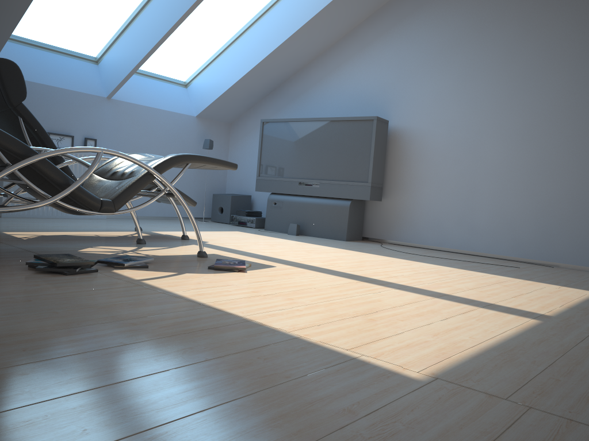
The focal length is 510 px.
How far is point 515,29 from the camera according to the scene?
5.17 m

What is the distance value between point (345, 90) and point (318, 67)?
0.59 meters

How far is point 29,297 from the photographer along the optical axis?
202 centimetres

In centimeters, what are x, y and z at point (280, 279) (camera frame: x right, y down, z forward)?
(-8, 34, 292)

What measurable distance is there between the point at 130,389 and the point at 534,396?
3.42ft

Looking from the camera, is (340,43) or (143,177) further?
(340,43)

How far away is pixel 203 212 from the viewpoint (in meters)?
7.63

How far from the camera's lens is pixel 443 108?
5.65 metres

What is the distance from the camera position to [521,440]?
43.1 inches

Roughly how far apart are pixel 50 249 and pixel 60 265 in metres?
0.97

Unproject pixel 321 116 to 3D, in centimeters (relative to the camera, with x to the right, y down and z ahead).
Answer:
(35, -137, 675)

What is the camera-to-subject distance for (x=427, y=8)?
19.0 ft

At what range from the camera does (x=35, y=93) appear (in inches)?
223

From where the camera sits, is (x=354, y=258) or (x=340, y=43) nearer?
(x=354, y=258)

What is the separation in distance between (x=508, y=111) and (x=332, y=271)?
3.02 metres

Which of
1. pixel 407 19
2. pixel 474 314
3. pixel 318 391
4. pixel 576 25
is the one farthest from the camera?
pixel 407 19

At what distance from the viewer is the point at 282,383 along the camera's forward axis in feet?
4.32

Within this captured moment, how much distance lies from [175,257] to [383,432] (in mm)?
2586

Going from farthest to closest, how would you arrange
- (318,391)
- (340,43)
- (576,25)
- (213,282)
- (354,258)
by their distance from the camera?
(340,43)
(576,25)
(354,258)
(213,282)
(318,391)

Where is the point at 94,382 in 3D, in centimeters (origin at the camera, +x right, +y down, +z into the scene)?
(-48, 39, 122)

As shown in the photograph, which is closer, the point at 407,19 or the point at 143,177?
the point at 143,177

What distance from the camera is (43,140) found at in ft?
12.1

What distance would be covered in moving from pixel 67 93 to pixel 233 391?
18.5 ft
